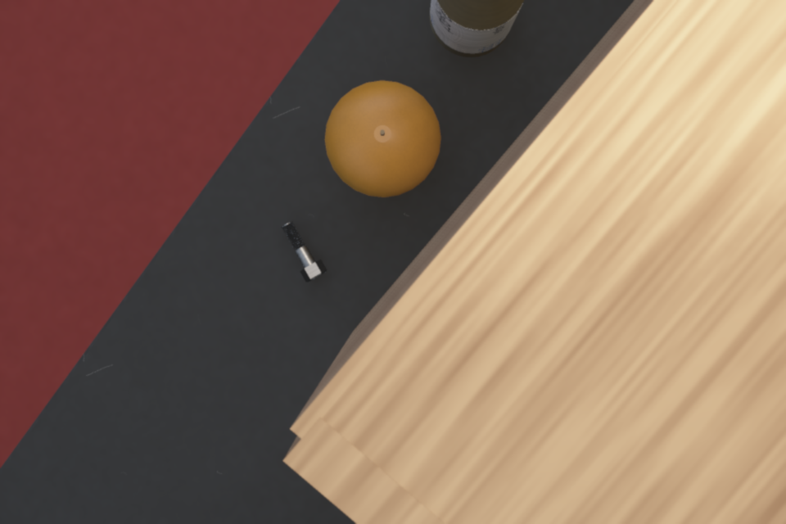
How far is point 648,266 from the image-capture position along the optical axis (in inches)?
12.10

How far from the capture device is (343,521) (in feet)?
2.613

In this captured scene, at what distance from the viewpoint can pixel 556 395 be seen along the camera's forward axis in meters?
0.307

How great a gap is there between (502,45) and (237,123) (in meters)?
0.903

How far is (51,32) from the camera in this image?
65.49 inches

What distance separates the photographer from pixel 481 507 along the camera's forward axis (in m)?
0.307

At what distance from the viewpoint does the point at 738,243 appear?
0.307m

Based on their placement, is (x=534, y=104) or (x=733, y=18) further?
(x=534, y=104)

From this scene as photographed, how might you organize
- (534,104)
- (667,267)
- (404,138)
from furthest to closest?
(534,104) > (404,138) > (667,267)

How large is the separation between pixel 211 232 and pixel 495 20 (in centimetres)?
22.0

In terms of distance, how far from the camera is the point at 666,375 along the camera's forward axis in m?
0.307

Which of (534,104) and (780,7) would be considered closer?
(780,7)

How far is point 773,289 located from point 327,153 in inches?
18.69

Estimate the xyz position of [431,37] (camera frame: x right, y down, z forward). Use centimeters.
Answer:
(2.3, -13.4, 79.8)

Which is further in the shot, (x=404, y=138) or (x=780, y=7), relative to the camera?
(x=404, y=138)

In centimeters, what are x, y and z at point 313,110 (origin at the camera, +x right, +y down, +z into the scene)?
(-4.7, -9.0, 79.8)

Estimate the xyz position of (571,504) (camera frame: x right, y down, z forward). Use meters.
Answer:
(0.041, 0.055, 0.307)

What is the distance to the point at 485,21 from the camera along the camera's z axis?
0.689 m

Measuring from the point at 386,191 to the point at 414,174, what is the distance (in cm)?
1.9

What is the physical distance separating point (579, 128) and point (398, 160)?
435 mm

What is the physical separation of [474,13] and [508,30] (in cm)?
7.7

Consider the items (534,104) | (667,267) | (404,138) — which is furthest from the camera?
(534,104)

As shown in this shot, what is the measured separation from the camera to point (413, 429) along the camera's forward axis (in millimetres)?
307
